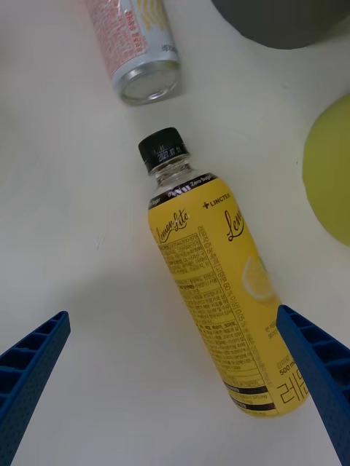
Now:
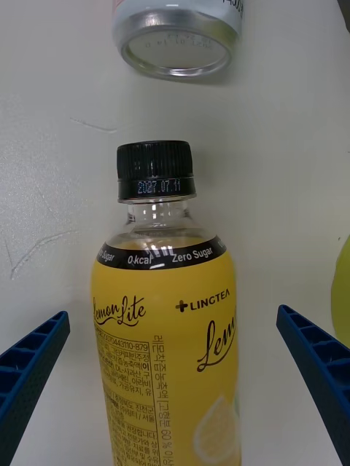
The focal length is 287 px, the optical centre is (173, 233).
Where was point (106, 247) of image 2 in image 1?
[152, 199]
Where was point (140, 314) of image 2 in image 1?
[186, 218]
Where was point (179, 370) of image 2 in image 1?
[218, 243]
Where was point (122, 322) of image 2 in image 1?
[178, 228]
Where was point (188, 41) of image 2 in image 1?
[155, 76]
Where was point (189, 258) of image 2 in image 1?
[200, 181]
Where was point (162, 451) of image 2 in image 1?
[229, 298]
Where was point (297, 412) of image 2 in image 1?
[326, 297]
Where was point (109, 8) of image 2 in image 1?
[101, 78]
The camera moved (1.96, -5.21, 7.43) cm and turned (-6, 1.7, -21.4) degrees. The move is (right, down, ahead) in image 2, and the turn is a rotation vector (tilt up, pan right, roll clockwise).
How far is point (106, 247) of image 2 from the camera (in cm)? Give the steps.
In image 1: (152, 199)
Lens distortion: small
With the camera's turn undone = (152, 199) rotated by (6, -1.7, 21.4) degrees = (163, 162)
Disparity in y = 162 - 247 = -85 px
Pixels from centre = 162 - 233 = -71 px
Depth = (focal length * move down - pixels from centre * move ahead) / disparity = (287 * (-5.21) - (-71) * 7.43) / (-85) = (-1495.27 - (-527.53)) / (-85) = -967.74 / (-85) = 11.4 cm
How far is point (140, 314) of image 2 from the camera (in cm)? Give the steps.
In image 1: (186, 218)
Lens distortion: small
With the camera's turn undone = (186, 218) rotated by (6, -1.7, 21.4) degrees = (188, 193)
Disparity in y = 193 - 314 = -121 px
Pixels from centre = 193 - 233 = -40 px
Depth = (focal length * move down - pixels from centre * move ahead) / disparity = (287 * (-5.21) - (-40) * 7.43) / (-121) = (-1495.27 - (-297.2)) / (-121) = -1198.07 / (-121) = 9.9 cm
